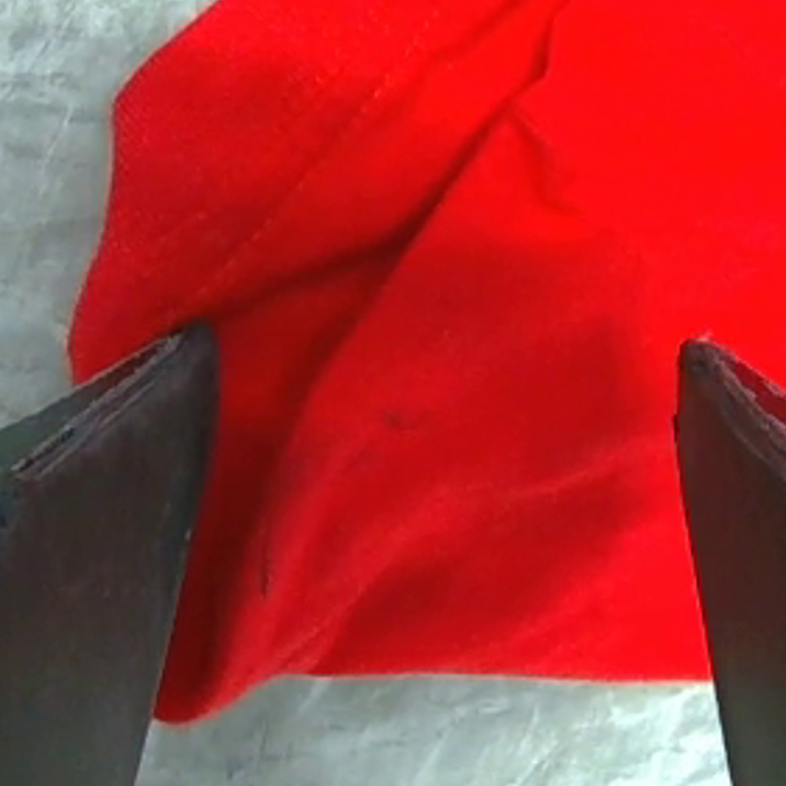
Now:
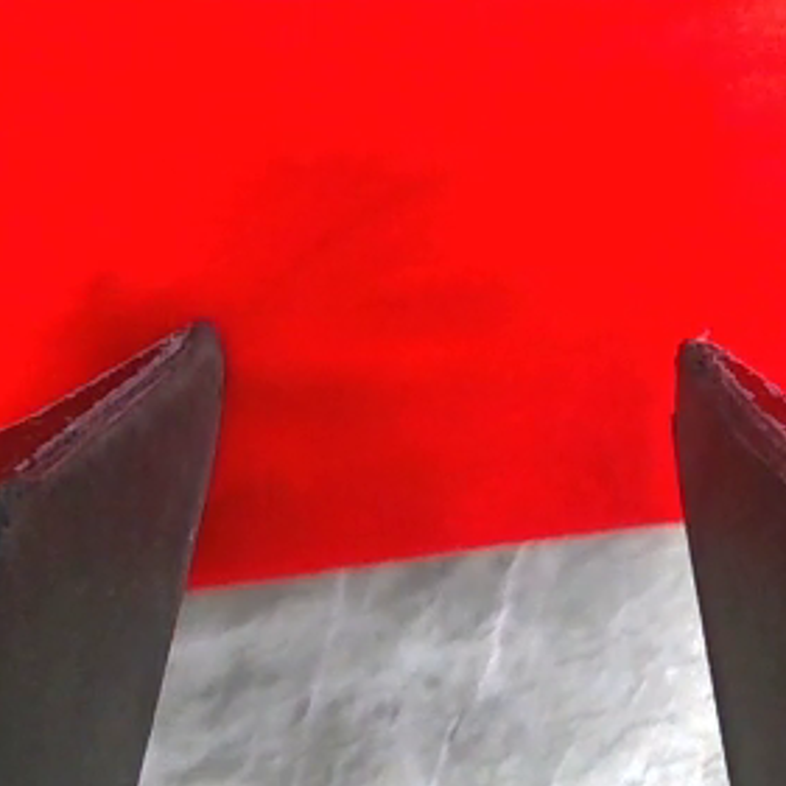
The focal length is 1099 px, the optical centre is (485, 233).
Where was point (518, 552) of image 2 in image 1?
hidden
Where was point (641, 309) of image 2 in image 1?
out of view
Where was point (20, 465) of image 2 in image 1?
on the gripper
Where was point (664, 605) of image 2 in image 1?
out of view
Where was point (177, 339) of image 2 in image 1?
on the gripper
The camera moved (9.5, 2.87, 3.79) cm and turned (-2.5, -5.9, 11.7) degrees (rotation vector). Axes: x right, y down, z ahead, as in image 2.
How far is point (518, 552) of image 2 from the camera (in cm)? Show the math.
In image 1: hidden, so can't triangulate
Estimated depth ≈ 17.9 cm
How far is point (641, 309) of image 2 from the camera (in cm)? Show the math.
In image 1: out of view, so can't triangulate
Estimated depth ≈ 17.9 cm
